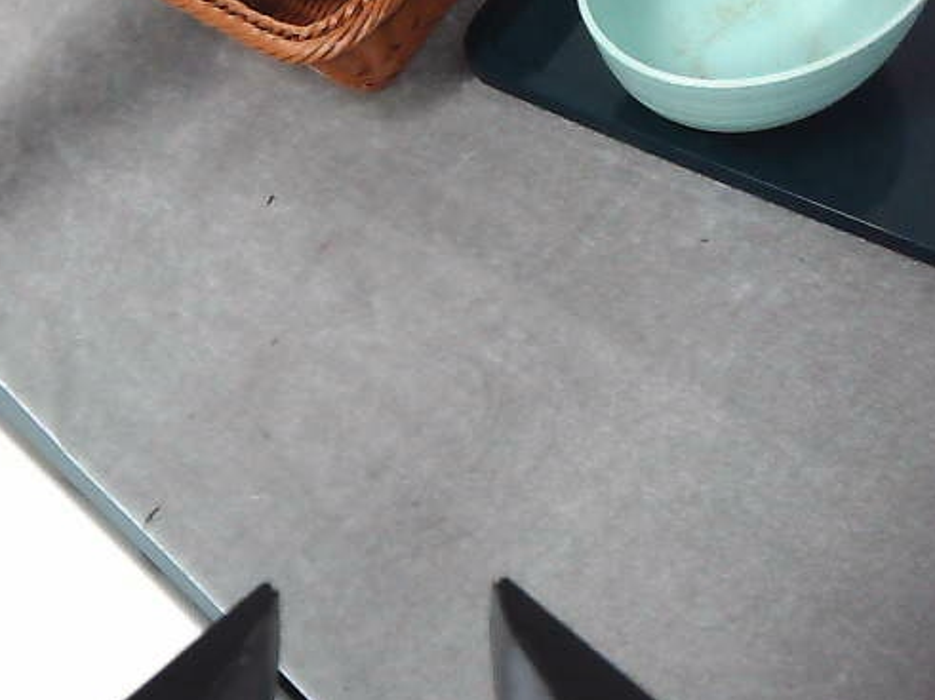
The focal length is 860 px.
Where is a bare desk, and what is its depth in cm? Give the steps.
Location: (518, 388)
Endpoints: (202, 604), (639, 155)
Size in the image = sqrt((639 - 202)**2 + (604 - 155)**2) = 627 px
Actual size ~ 25.4 cm
Depth = focal length * actual size / size in the image = 860 * 25.4 / 627 = 34.8 cm
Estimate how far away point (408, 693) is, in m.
0.303
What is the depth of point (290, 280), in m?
0.388
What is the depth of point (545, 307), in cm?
33.9
